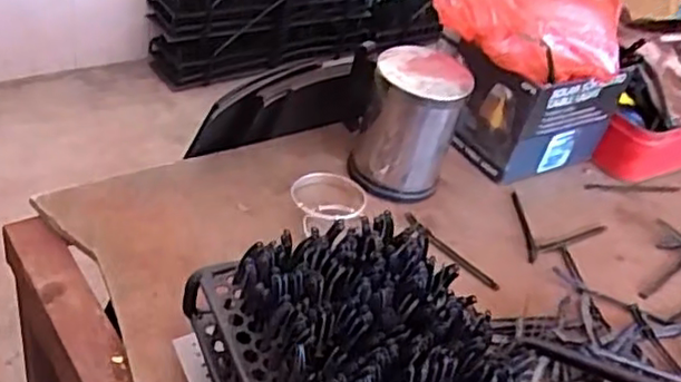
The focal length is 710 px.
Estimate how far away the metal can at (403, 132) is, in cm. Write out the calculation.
Opposite edges: (434, 46), (388, 199)
Real size ≈ 14.4 cm
Size in pixels = √((434 − 388)² + (199 − 46)²) = 160 px
Depth = focal length × real size ÷ size in pixels = 710 × 14.4 ÷ 160 = 63.9 cm
